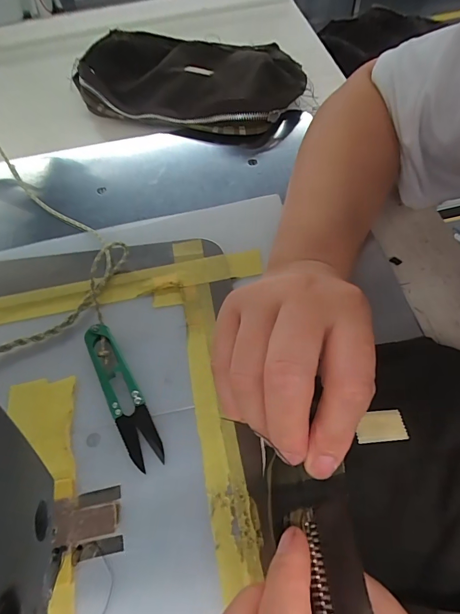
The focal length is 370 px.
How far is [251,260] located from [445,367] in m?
0.156

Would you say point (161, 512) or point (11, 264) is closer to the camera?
point (161, 512)

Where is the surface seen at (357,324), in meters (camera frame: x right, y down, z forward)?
(0.050, 0.007, 0.147)

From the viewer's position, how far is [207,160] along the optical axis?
361mm

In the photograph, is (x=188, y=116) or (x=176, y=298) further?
(x=188, y=116)

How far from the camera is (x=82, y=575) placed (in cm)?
20.5

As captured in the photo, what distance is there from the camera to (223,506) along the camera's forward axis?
0.217m

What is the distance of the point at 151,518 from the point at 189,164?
300mm

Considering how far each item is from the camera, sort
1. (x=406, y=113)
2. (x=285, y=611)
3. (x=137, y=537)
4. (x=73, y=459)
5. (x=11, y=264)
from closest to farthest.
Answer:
1. (x=285, y=611)
2. (x=137, y=537)
3. (x=73, y=459)
4. (x=406, y=113)
5. (x=11, y=264)

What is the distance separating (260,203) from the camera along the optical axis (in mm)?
335

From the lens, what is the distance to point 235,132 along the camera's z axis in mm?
377

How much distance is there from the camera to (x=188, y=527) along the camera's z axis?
218 millimetres

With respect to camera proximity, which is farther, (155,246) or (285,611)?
(155,246)

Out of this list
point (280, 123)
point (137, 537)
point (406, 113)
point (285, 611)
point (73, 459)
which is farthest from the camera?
point (280, 123)

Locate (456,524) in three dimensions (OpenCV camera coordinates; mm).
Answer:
(121, 116, 199)

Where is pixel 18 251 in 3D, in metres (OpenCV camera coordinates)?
(-0.184, -0.048, 0.323)

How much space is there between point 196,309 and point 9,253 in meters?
0.178

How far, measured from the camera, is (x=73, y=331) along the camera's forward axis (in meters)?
0.280

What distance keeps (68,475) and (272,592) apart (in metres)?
0.161

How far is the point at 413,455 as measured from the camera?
219 millimetres

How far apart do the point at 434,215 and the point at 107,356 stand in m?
0.296

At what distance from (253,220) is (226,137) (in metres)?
0.114

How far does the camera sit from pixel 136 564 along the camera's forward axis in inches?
8.18
